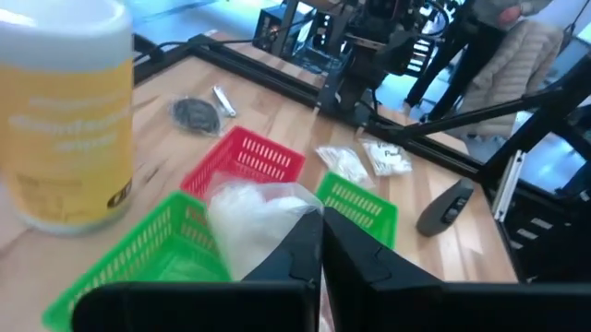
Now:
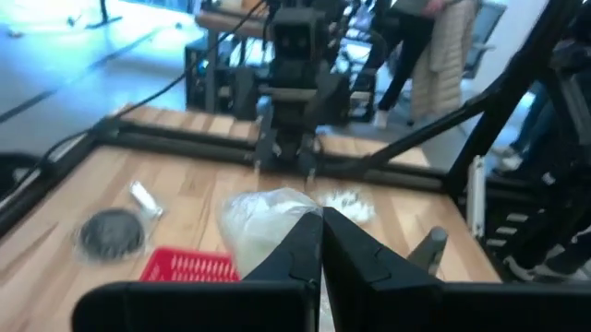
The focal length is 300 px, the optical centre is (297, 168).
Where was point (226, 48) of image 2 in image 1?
[300, 21]
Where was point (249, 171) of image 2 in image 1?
[309, 109]
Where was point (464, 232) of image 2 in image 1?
[486, 213]
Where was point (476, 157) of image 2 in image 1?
[518, 151]
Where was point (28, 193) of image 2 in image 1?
[141, 68]
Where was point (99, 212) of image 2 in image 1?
[189, 98]
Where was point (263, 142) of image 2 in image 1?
[327, 89]
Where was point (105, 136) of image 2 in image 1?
[198, 48]
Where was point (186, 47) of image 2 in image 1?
[262, 10]
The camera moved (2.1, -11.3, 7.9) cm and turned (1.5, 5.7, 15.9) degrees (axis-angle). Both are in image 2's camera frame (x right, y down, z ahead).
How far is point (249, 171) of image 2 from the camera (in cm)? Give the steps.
Match in image 1: (309, 109)
Lens distortion: small
Without the rotation = (309, 109) rotated by (-1.5, -5.7, -15.9) degrees = (264, 120)
Parallax in y = 120 - 171 = -51 px
Pixels from centre = 120 - 168 = -48 px
Depth = (focal length * move down - pixels from centre * move ahead) / parallax = (300 * (-11.3) - (-48) * 7.9) / (-51) = (-3390 - (-379.2)) / (-51) = -3010.8 / (-51) = 59.0 cm
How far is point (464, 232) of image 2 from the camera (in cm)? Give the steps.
Match in image 1: (486, 213)
Lens distortion: small
Without the rotation = (486, 213) rotated by (-1.5, -5.7, -15.9) degrees = (453, 171)
Parallax in y = 171 - 232 = -61 px
Pixels from centre = 171 - 168 = 3 px
Depth = (focal length * move down - pixels from centre * move ahead) / parallax = (300 * (-11.3) - 3 * 7.9) / (-61) = (-3390 - 23.7) / (-61) = -3413.7 / (-61) = 56.0 cm
